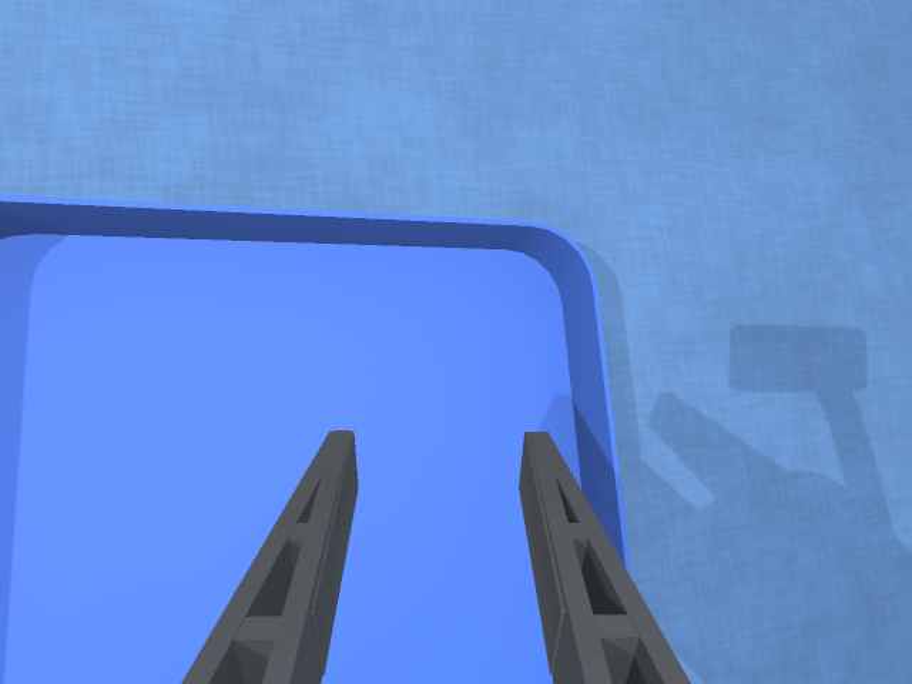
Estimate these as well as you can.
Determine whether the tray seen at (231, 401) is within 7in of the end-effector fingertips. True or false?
True.
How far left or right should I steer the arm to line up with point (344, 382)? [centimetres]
3.8cm to the left.
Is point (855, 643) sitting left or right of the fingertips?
Should be right.
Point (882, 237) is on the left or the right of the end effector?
Right, judging by the image.
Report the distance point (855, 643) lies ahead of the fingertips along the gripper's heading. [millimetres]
Approximately 65mm.
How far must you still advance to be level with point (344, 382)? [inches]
3.6in.
